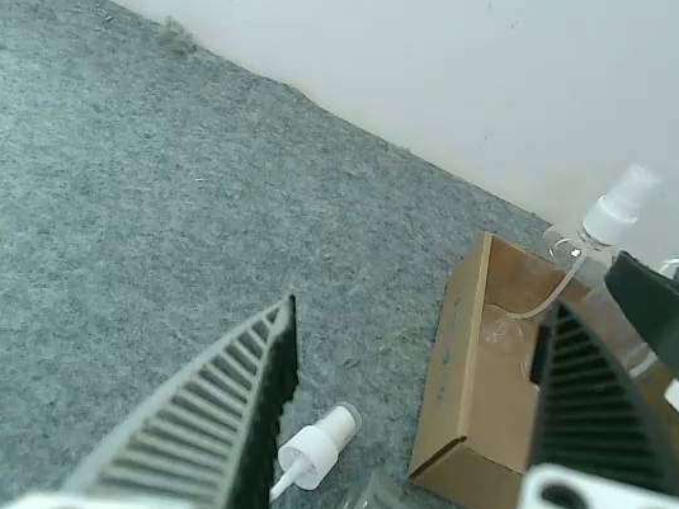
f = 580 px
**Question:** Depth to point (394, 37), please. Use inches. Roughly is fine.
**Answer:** About 20 in.

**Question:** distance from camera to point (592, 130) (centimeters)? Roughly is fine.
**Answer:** Close to 52 cm.

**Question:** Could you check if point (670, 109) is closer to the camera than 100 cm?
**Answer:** yep

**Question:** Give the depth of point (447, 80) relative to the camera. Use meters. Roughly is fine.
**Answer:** Estimated at 0.53 m.

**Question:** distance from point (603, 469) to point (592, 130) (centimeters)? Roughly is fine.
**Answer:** About 49 cm, straight-line.

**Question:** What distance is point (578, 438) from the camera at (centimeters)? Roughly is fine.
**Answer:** About 9 cm from the camera.

